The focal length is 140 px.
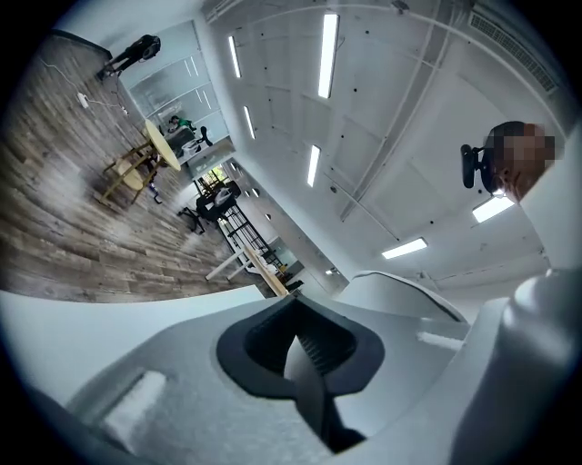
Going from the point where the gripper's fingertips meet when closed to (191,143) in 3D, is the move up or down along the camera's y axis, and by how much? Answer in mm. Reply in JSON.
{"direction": "up", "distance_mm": 1253}

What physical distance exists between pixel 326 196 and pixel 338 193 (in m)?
0.63

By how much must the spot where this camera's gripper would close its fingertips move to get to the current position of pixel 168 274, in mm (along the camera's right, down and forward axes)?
(-1103, 352, 839)

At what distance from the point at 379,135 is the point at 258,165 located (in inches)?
168.52

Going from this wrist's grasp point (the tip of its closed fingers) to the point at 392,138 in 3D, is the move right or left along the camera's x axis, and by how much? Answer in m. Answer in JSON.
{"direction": "right", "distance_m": 1.478}

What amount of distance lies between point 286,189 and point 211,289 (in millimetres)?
3848

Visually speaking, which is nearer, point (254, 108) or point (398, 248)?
point (398, 248)

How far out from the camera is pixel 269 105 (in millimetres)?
3434

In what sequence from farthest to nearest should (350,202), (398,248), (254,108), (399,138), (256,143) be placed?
(256,143) → (254,108) → (350,202) → (398,248) → (399,138)

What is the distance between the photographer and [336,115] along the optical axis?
2189 millimetres

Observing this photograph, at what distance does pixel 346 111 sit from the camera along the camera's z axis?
1945 mm

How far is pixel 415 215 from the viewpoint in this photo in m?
2.01

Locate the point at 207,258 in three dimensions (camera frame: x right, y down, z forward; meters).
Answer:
(-1.338, 0.464, 1.966)

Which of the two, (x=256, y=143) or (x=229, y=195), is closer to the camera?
(x=229, y=195)

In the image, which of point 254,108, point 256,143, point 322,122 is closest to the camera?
point 322,122

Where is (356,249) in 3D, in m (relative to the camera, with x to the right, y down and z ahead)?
(1.906, 0.600, 3.871)

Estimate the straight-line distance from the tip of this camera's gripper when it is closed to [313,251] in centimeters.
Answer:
530.6

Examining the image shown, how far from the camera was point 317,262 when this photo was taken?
515.5 centimetres

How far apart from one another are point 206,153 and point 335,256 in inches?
242.46

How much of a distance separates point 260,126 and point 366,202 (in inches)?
189.85

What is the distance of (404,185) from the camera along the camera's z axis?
191.8cm

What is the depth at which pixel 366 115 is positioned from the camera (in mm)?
1734

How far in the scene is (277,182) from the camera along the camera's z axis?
468.8cm

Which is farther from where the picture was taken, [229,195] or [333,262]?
[333,262]

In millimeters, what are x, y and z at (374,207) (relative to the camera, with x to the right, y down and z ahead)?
(1836, -489, 2799)

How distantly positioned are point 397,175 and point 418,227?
1.06 m

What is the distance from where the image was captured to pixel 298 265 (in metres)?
5.70
